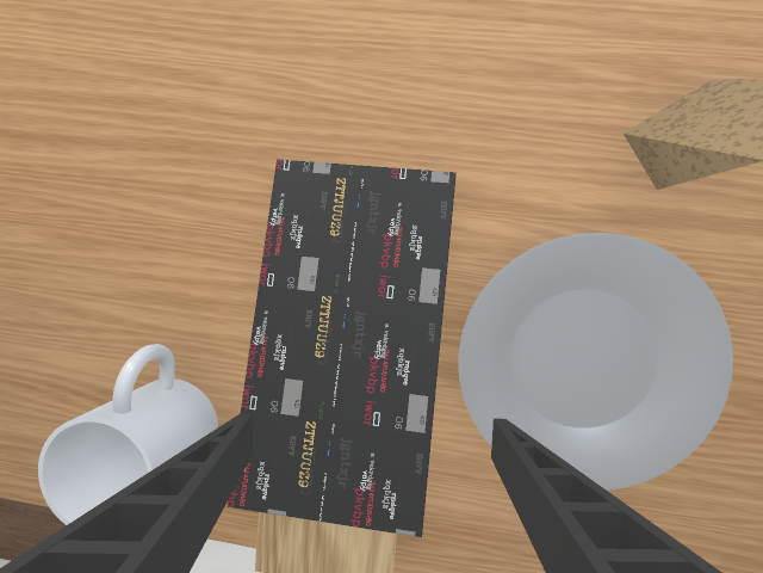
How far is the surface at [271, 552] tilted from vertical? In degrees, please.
~90 deg

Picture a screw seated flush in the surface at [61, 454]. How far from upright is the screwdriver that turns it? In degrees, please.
~90 deg

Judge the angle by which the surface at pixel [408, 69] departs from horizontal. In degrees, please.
~0 deg

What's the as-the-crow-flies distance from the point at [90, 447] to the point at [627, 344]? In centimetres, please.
~36.9 centimetres

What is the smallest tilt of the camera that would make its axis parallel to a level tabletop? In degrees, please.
~83 deg

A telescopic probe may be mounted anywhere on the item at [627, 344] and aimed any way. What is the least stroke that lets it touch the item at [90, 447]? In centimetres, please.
~18.4 centimetres

